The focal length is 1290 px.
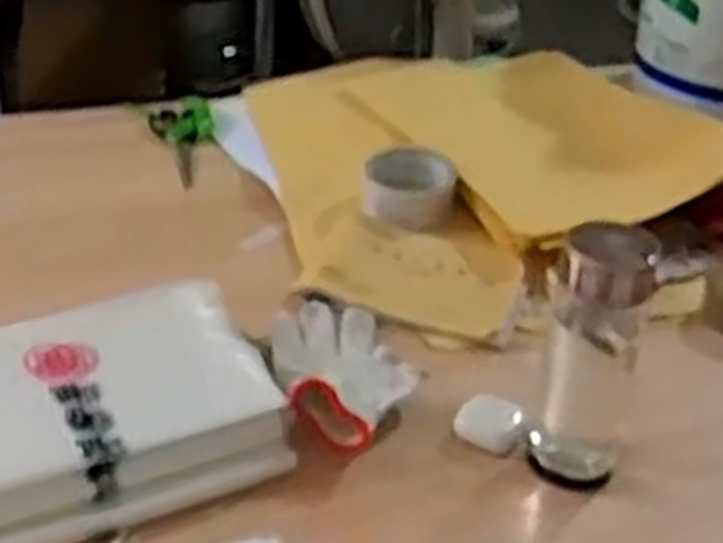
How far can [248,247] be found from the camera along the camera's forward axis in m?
1.174

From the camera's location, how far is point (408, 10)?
1585 mm

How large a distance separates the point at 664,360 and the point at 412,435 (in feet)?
0.794

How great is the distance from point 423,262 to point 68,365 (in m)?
0.352

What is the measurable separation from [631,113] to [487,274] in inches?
11.04

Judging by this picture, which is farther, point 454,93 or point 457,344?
point 454,93

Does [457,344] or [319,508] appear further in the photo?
[457,344]

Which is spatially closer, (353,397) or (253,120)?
(353,397)

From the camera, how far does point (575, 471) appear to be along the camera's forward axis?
93.1 centimetres

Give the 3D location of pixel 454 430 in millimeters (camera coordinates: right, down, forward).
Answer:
(68, 117, 958)

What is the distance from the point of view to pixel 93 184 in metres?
1.276

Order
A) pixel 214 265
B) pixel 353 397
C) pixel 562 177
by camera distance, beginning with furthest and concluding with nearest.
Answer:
pixel 562 177, pixel 214 265, pixel 353 397

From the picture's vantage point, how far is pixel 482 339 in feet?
3.494

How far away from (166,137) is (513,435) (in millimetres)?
554

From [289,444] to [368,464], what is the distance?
0.201 ft

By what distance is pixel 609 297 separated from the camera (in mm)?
843

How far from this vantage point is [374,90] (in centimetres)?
140.5

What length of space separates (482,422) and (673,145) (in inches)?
16.70

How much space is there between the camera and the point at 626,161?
1264mm

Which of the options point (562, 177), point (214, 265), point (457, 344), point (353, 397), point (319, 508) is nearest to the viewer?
point (319, 508)

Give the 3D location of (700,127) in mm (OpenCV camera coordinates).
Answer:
(325, -138, 1233)

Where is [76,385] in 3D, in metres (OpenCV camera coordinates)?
(-0.198, 0.079, 0.900)

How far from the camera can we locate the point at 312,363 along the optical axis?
3.290ft
